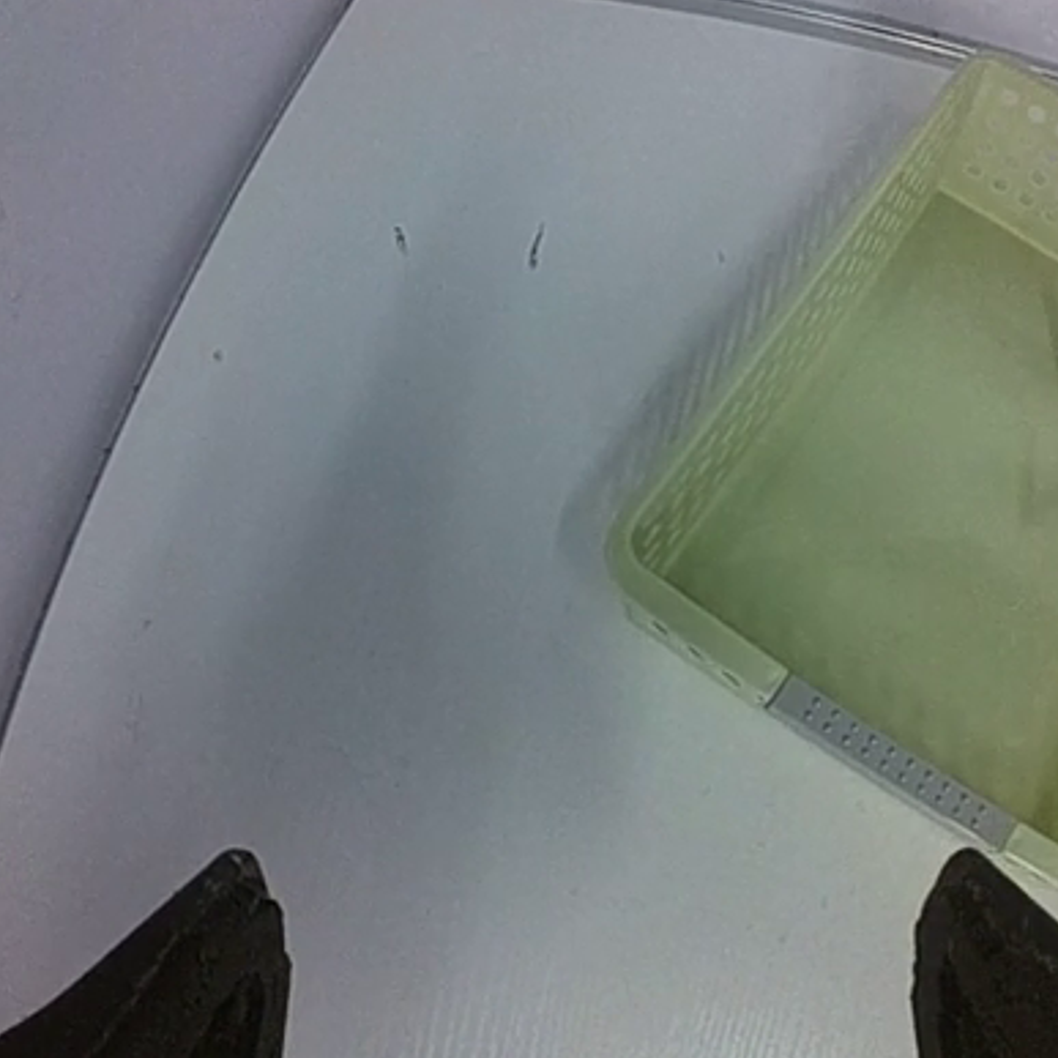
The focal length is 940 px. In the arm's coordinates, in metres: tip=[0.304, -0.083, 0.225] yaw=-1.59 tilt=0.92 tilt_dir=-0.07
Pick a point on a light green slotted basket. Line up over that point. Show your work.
Light green slotted basket: at (867, 542)
Spot straight below the gripper: (565, 890)
Offset right in the image ≈ 0.114 m
Offset up in the image ≈ 0.126 m
Image right, in the arm's axes = (cos(yaw), sin(yaw)) = (cos(-1.59), sin(-1.59)) = (-0.019, -1.000)
Image up, in the arm's axes = (-sin(yaw), cos(yaw)) = (1.000, -0.019)
Move = offset right * image right + offset up * image up = 0.114 * (-0.019, -1.000) + 0.126 * (1.000, -0.019) = (0.124, -0.116) m
Target = tip + move = (0.304, -0.083) + (0.124, -0.116) = (0.428, -0.199) m
Distance to move = sqrt(0.124^2 + (-0.116)^2) = 0.170 m
Lined up to begin with (within 0.02 m)? 0.170 >= 0.02, so no
